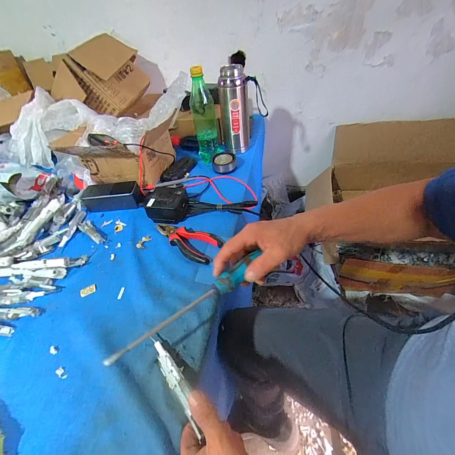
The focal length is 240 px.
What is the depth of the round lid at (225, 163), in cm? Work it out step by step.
Opposite edges: (212, 163), (236, 163)
True span parallel to the image plane ≈ 6.9 cm
Span in the image = 236 − 212 = 24 px
Distance from the camera = focal length × true span / span in the image = 240 × 6.9 / 24 = 69.0 cm
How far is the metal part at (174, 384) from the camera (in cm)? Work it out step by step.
Opposite edges: (151, 337), (204, 442)
True span parallel to the image plane ≈ 15.3 cm
Span in the image = √((204 − 151)² + (442 − 337)²) = 118 px
Distance from the camera = focal length × true span / span in the image = 240 × 15.3 / 118 = 31.1 cm
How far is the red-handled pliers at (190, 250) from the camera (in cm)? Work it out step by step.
Opposite edges: (156, 227), (223, 244)
True span parallel to the image plane ≈ 14.4 cm
Span in the image = √((223 − 156)² + (244 − 227)²) = 69 px
Distance from the camera = focal length × true span / span in the image = 240 × 14.4 / 69 = 50.1 cm
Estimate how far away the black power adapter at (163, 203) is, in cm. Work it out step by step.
Opposite edges: (143, 205), (188, 205)
True span parallel to the image plane ≈ 10.4 cm
Span in the image = 188 − 143 = 45 px
Distance from the camera = focal length × true span / span in the image = 240 × 10.4 / 45 = 55.5 cm
